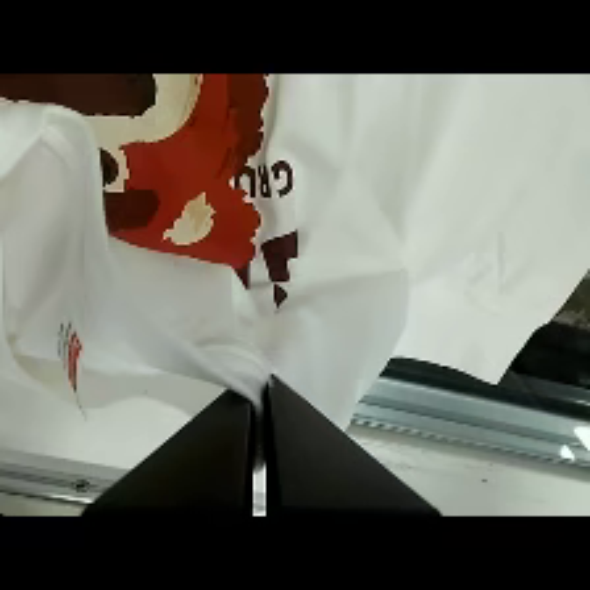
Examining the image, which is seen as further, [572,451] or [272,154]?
[572,451]

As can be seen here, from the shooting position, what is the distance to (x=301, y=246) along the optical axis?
1.076ft

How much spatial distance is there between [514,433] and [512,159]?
19.6 cm

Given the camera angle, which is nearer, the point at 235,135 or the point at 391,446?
the point at 235,135

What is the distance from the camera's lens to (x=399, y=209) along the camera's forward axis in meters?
0.333

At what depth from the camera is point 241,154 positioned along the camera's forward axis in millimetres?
298

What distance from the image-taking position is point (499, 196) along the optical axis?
13.29 inches

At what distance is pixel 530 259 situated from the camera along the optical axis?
0.358 m

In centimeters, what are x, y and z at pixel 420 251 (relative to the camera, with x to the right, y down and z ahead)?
(9.5, -4.3, 34.7)

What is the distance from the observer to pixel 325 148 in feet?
1.007

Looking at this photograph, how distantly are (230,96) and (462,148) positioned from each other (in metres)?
0.128

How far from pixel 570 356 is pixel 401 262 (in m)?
0.145

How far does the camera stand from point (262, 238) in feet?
1.045

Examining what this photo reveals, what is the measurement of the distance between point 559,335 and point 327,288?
167mm

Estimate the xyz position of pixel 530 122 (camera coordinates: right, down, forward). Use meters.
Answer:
(0.145, -0.107, 0.318)

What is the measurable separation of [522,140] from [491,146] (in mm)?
17

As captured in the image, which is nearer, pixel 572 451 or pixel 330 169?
pixel 330 169

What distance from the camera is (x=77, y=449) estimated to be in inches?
15.63

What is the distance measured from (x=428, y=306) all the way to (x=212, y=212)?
14.7 centimetres

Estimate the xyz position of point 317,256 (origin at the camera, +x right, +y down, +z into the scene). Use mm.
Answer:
(34, -38, 332)

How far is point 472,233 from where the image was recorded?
1.137ft
